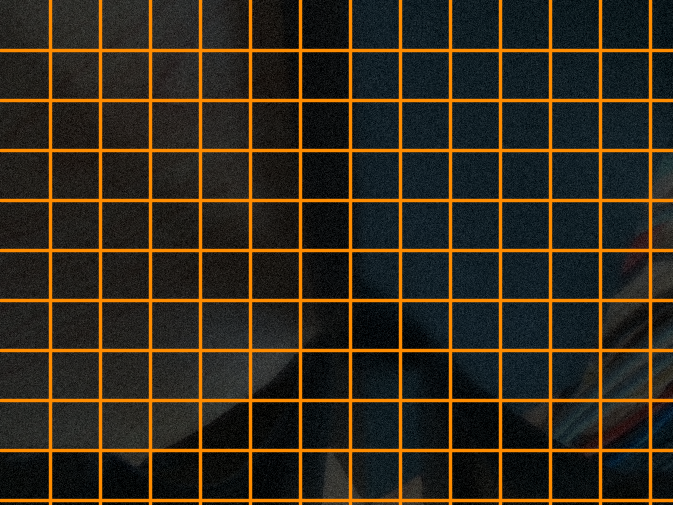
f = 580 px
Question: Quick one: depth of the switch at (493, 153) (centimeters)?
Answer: 12.1 centimetres.

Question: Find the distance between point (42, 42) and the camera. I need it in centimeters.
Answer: 9.2 centimetres.

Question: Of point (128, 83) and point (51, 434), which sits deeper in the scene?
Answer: Point (51, 434).

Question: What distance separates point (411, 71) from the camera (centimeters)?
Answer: 10.0 centimetres.

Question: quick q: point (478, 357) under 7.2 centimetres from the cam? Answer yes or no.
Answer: No.

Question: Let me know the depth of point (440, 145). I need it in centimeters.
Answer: 11.3 centimetres.

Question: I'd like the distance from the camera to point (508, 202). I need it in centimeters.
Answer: 13.3 centimetres.

